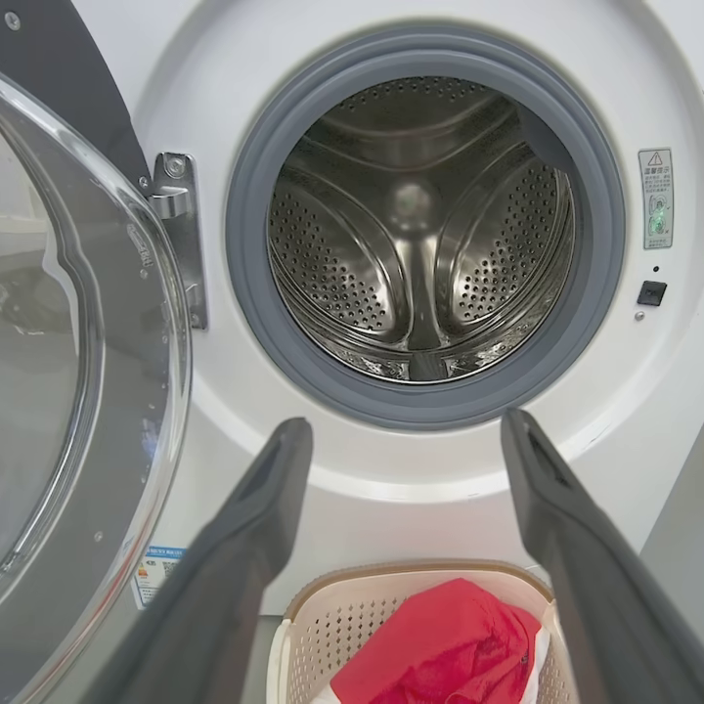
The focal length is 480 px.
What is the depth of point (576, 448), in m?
0.456
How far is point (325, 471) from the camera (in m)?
0.464
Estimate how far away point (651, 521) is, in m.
0.502
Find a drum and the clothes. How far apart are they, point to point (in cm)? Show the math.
Drum: at (420, 224), depth ~ 66.3 cm
Clothes: at (439, 644), depth ~ 39.4 cm
Offset in the image plane ~ 41.7 cm
Depth offset = 66.3 - 39.4 = 26.9 cm
Total distance = sqrt(offset in the image plane**2 + depth offset**2) = sqrt(41.7**2 + 26.9**2) = 49.6 cm
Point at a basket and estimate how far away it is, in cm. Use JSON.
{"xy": [401, 568], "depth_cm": 48.6}
